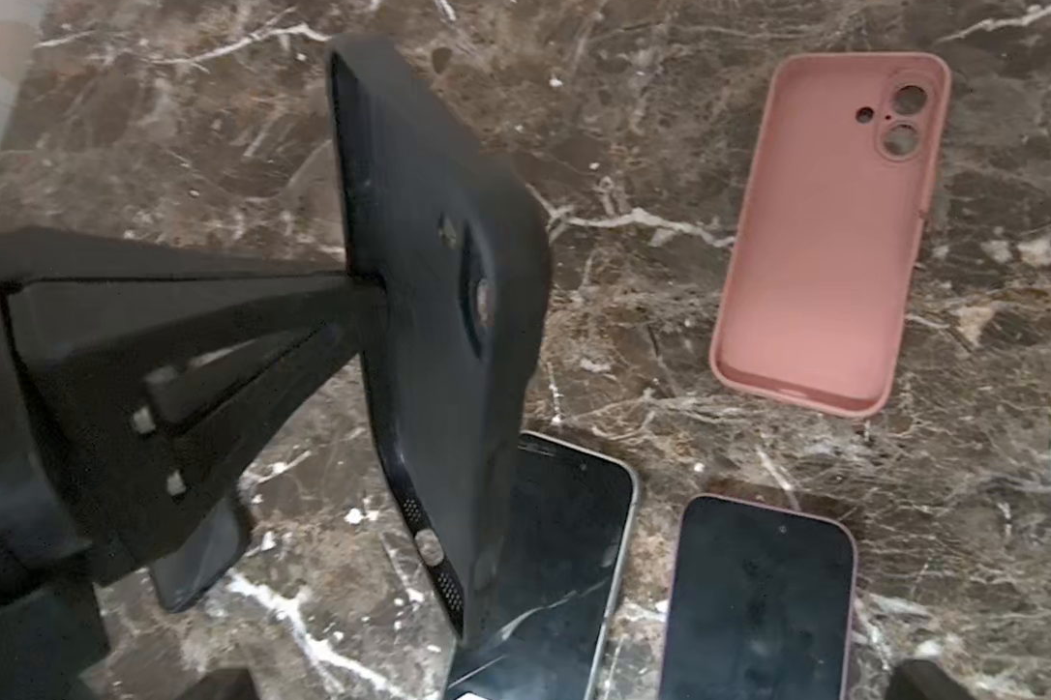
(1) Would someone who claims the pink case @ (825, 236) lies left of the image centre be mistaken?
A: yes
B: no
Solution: A
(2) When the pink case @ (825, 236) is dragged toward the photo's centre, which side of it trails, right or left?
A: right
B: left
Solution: A
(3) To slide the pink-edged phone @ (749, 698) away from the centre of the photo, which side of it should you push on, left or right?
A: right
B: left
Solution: B
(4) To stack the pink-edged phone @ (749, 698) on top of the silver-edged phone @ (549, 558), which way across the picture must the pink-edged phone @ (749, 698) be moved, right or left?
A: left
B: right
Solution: A
